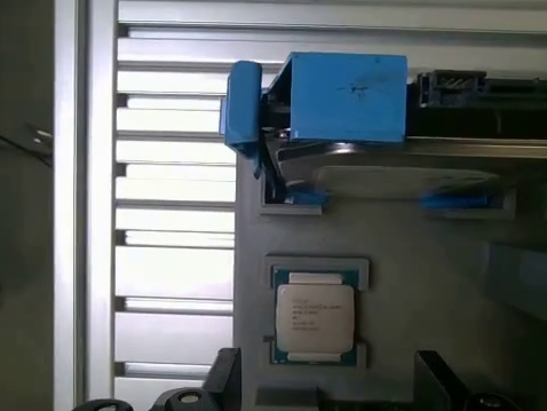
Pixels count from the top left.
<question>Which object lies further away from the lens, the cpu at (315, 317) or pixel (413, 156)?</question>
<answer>The cpu at (315, 317).</answer>
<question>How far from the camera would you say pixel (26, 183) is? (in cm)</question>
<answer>110.9 cm.</answer>
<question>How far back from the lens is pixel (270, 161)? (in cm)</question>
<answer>14.7 cm.</answer>
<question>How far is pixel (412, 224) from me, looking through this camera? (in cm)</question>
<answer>25.1 cm.</answer>
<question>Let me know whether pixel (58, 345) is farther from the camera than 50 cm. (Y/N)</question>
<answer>N.</answer>
